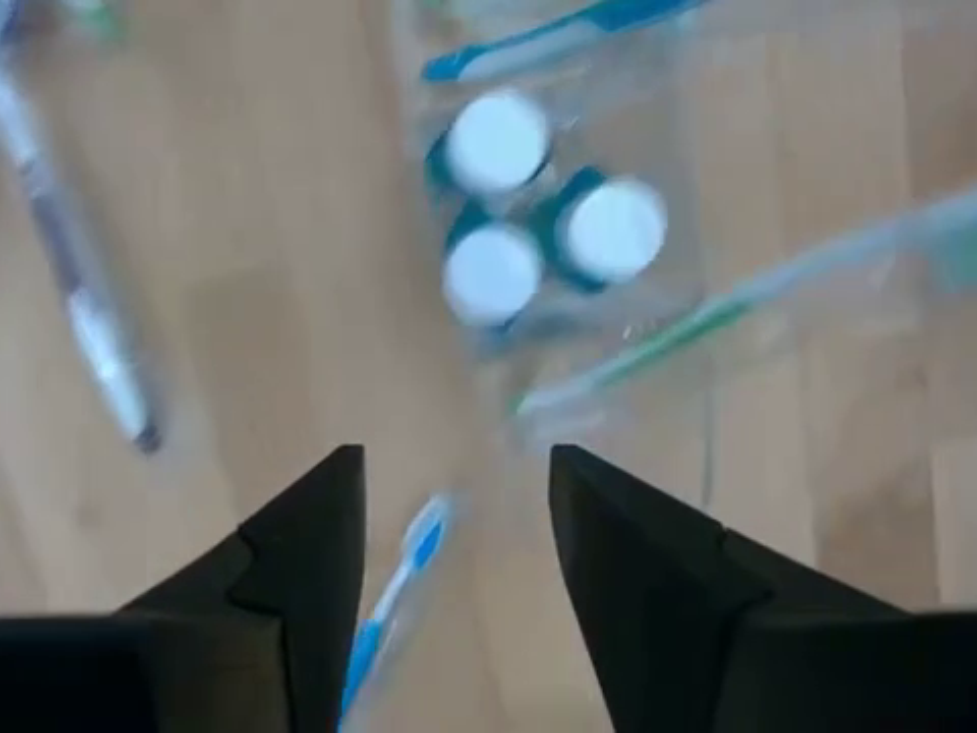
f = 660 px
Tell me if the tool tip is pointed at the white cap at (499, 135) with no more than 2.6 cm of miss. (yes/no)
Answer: No
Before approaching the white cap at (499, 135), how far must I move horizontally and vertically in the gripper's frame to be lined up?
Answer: Right: 1.2 cm; up: 5.1 cm
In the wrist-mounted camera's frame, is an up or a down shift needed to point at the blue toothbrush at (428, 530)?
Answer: Down
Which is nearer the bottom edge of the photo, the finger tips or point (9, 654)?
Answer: Point (9, 654)
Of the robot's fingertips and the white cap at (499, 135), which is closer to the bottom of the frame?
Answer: The robot's fingertips
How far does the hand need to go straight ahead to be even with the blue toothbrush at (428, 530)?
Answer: 13.4 cm
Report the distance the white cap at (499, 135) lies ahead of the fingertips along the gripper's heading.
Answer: 7.0 cm
